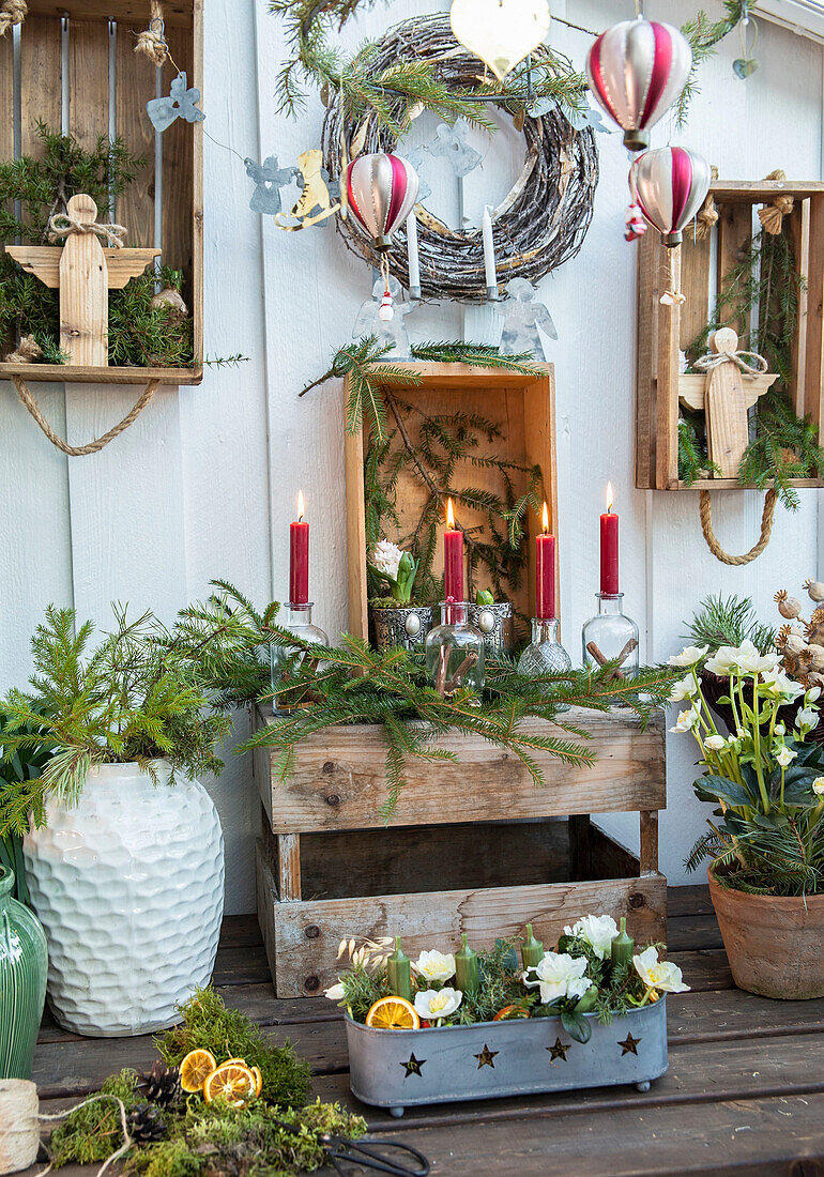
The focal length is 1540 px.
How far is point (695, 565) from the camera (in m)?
2.339
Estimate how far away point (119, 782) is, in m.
1.812
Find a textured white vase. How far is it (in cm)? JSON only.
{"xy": [127, 898], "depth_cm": 178.4}
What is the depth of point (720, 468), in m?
2.232
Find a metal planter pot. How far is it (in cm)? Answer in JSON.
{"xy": [502, 1059], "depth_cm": 162.4}
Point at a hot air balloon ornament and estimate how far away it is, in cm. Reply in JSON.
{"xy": [381, 203], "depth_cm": 189.8}
